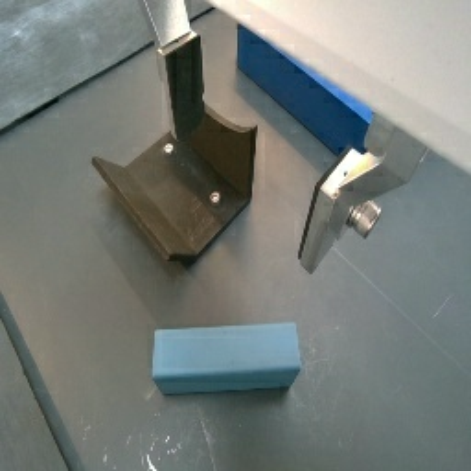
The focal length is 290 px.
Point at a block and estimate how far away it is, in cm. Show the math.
Location: (264, 356)
Endpoints: (152, 362), (299, 354)
Size in pixels = √((299 - 152)² + (362 - 354)²) = 147 px
True size ≈ 9.9 cm
Depth = focal length × true size / size in pixels = 290 × 9.9 / 147 = 19.5 cm
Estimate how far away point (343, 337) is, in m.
0.242
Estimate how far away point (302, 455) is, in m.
0.204
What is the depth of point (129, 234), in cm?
28.4
